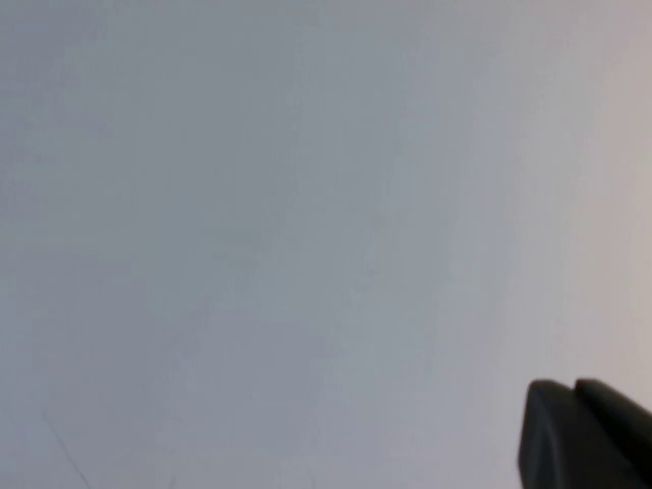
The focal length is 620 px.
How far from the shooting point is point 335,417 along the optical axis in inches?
13.60

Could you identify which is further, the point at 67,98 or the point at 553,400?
the point at 67,98

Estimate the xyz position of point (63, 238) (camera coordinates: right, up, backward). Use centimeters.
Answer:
(-13.2, 1.0, -31.5)

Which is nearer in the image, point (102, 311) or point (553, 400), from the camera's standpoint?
point (553, 400)

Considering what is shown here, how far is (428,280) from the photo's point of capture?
13.77 inches

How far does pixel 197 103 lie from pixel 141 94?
2.8 cm

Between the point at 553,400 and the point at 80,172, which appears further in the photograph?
the point at 80,172

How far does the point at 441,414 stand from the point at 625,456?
277mm

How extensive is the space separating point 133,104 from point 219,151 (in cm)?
4.8

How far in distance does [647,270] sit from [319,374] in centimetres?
20.7

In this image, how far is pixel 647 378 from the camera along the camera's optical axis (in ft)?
1.24

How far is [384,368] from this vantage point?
348mm

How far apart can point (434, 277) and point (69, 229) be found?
0.20m

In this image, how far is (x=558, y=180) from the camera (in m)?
0.36

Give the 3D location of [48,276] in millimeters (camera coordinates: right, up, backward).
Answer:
(-139, -10, -315)

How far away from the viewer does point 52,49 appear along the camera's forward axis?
0.31 metres

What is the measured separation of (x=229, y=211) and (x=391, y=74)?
115mm

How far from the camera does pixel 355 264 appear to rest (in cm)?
34.1

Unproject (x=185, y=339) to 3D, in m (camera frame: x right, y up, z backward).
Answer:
(-0.073, -0.044, -0.329)

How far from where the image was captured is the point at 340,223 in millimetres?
339

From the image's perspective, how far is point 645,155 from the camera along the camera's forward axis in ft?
1.21
